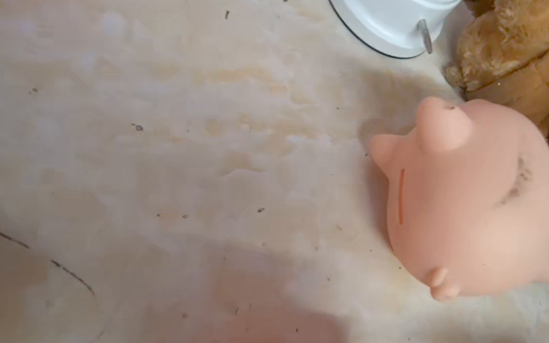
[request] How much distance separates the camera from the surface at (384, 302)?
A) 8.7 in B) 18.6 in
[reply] A
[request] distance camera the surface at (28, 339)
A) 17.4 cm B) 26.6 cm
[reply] A
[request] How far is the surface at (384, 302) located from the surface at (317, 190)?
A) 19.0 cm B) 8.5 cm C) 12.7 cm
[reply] B
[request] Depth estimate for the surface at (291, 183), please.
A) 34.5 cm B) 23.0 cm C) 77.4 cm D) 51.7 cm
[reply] B
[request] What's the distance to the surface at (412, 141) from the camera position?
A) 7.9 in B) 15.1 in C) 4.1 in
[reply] A
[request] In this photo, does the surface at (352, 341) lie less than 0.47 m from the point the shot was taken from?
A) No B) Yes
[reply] B
